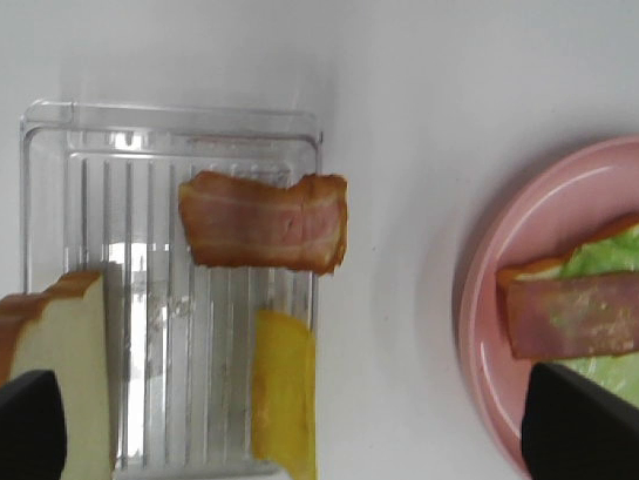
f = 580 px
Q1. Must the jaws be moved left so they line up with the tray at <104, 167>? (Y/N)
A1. Y.

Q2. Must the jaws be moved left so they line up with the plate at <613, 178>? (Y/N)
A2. N.

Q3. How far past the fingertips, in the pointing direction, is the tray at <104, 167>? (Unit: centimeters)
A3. 19.9 centimeters.

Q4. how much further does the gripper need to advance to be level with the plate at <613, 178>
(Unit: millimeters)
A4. 225 millimeters.

